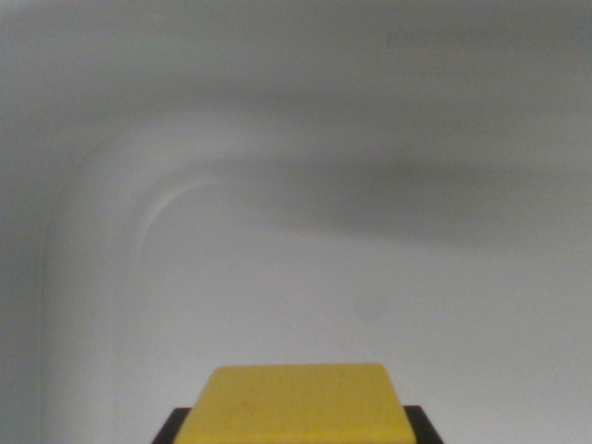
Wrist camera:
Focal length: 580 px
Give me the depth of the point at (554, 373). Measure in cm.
26.6 cm
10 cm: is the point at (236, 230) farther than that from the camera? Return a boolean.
True
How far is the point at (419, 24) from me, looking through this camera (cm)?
25.8 cm
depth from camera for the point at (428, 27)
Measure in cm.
25.8 cm
